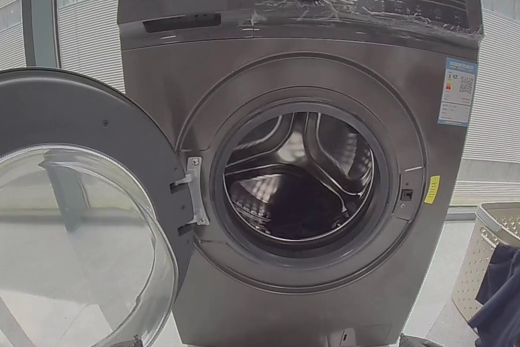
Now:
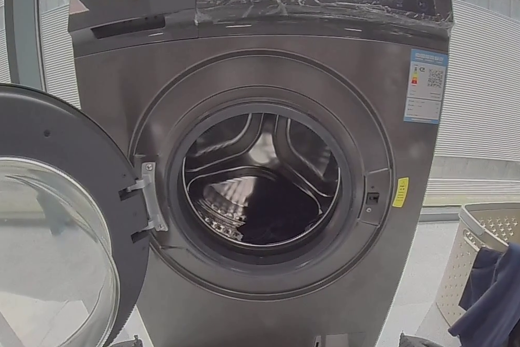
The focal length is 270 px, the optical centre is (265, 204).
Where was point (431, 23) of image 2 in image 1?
[464, 34]
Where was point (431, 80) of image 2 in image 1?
[462, 86]
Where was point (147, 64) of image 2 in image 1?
[200, 61]
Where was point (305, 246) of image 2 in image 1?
[340, 240]
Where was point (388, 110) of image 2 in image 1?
[424, 113]
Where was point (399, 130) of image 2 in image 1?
[433, 131]
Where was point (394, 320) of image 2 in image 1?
[416, 313]
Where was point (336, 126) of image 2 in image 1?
[377, 126]
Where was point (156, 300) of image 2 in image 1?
[189, 294]
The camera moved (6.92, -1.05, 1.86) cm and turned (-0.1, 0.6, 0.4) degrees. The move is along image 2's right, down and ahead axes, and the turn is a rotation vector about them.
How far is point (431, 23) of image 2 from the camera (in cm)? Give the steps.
Same point in image 1: (464, 34)
Lens distortion: too large to triangulate
Depth ≈ 30.3 cm
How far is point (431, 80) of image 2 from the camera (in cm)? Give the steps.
Same point in image 1: (462, 86)
Lens distortion: too large to triangulate
Depth ≈ 35.1 cm
